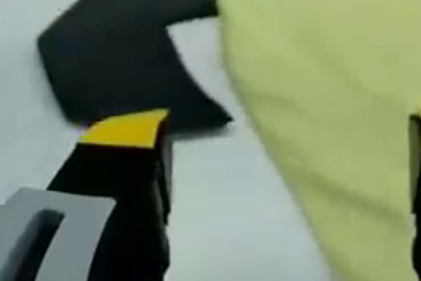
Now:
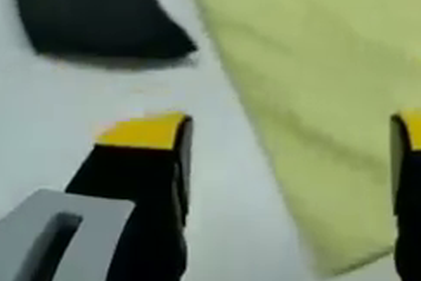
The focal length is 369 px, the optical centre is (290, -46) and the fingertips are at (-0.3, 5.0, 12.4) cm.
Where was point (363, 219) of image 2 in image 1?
[389, 266]
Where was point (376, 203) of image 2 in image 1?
[399, 251]
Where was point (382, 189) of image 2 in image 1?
[402, 237]
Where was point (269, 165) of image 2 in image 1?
[309, 227]
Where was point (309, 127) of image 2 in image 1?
[334, 185]
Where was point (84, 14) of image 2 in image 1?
[115, 86]
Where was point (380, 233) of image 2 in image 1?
[404, 278]
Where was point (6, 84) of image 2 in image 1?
[34, 147]
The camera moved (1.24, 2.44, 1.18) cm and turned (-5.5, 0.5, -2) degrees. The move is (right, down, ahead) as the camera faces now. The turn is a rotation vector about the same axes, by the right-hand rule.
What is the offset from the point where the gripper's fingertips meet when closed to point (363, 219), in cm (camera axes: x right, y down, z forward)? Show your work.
Same point in image 1: (389, 266)
Lens distortion: too large to triangulate
Depth ~ 13.7 cm
Right of the camera ~ 3.4 cm
Down from the camera ~ 12.4 cm
Offset = (right, down, depth) - fingertips = (3.4, 12.4, 13.7) - (-0.3, 5.0, 12.4) = (3.7, 7.4, 1.3) cm
Would closing now pinch that exact spot? no
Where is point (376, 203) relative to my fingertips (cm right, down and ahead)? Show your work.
Same point in image 1: (399, 251)
Lens distortion: too large to triangulate
Depth ~ 14.3 cm
Right of the camera ~ 4.1 cm
Down from the camera ~ 11.9 cm
Offset = (right, down, depth) - fingertips = (4.1, 11.9, 14.3) - (-0.3, 5.0, 12.4) = (4.4, 6.9, 1.9) cm
Would closing now pinch that exact spot? no
